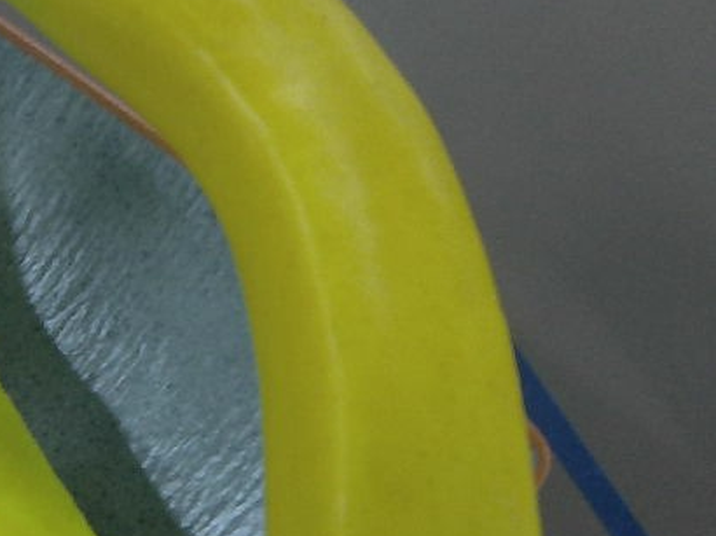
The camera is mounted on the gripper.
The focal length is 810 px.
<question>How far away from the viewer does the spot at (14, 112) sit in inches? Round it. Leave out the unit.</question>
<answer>8</answer>
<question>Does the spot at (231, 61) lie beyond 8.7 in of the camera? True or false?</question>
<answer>false</answer>
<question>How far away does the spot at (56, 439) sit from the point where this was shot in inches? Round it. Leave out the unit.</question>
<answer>9</answer>
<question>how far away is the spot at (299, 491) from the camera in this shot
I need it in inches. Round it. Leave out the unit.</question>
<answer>4</answer>
